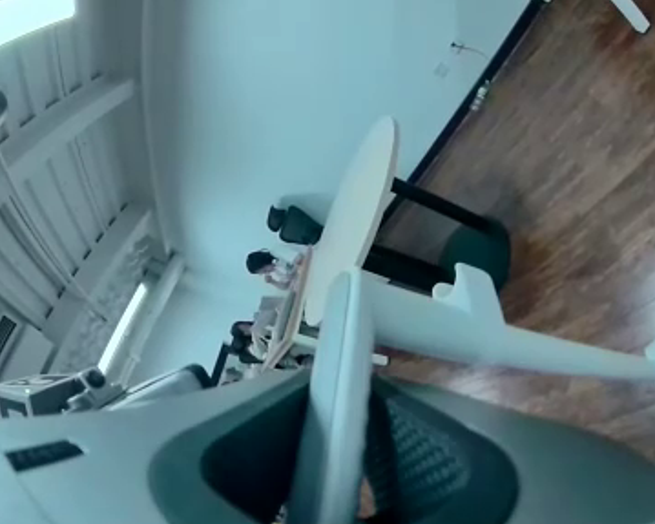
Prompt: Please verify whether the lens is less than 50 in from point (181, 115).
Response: No.

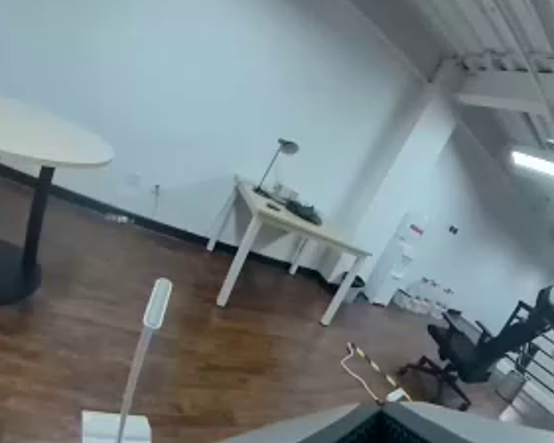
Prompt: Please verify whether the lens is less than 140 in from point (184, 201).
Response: Yes.

